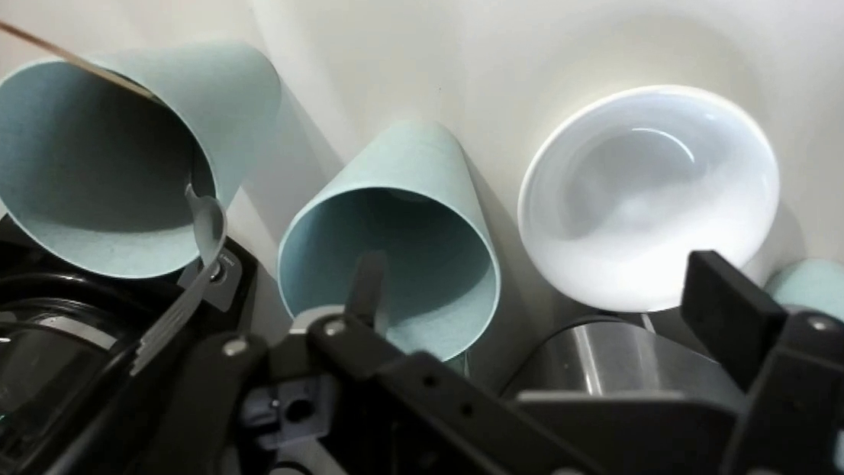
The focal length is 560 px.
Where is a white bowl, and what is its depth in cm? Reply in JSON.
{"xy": [650, 182], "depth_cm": 32.5}
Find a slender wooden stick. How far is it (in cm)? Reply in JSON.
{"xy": [5, 27], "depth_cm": 31.1}
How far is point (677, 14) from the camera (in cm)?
28.5
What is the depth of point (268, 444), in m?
0.112
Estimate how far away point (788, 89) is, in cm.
29.7
